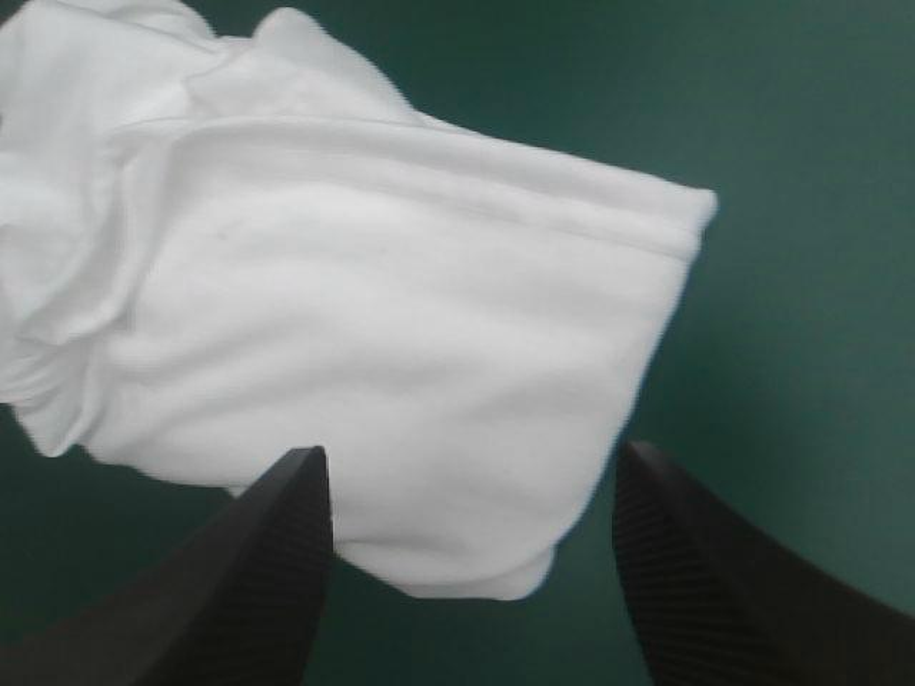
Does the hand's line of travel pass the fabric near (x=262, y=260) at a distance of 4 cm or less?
No
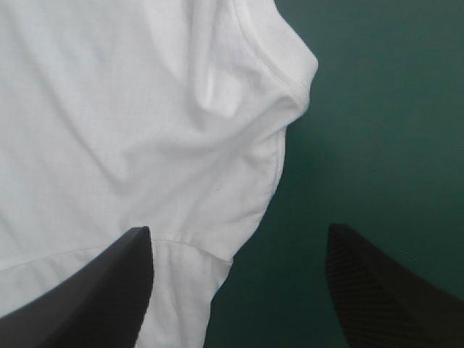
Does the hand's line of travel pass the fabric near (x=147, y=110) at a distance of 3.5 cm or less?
No
